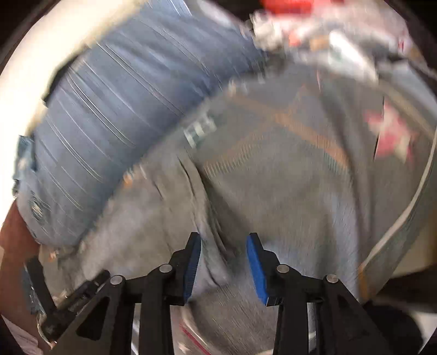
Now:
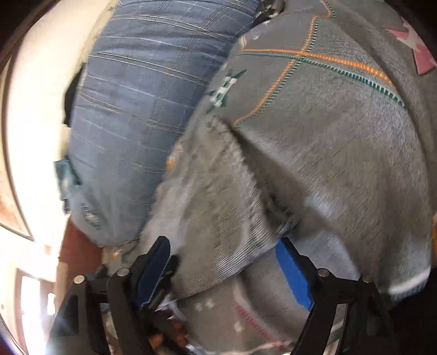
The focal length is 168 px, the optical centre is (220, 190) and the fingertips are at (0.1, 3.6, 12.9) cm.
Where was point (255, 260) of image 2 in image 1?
[206, 291]
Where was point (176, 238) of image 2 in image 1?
[124, 258]
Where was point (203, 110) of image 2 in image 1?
[173, 142]
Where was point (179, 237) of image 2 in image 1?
[128, 258]
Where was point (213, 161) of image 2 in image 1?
[176, 196]
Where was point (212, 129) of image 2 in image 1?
[180, 166]
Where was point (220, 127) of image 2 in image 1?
[190, 167]
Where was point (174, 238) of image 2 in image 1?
[122, 258]
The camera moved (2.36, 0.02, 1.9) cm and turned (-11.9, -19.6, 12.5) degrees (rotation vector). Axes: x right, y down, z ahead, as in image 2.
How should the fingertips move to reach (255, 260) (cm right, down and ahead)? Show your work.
Same point in image 1: (206, 291)
Lens distortion: too large to triangulate
Depth by eye ≈ 12.8 cm
Right of the camera ≈ 2.9 cm
Down from the camera ≈ 5.8 cm
Offset = (right, down, depth) - fingertips = (2.9, 5.8, 12.8) - (0.1, 3.6, 12.9) = (2.8, 2.2, -0.1) cm
Between the fingers? no
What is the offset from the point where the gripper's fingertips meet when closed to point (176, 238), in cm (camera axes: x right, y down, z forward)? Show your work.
Same point in image 1: (124, 258)
Lens distortion: too large to triangulate
Depth by eye ≈ 24.2 cm
Right of the camera ≈ -6.7 cm
Down from the camera ≈ 7.3 cm
Offset = (right, down, depth) - fingertips = (-6.7, 7.3, 24.2) - (0.1, 3.6, 12.9) = (-6.8, 3.7, 11.3) cm
Between the fingers? no
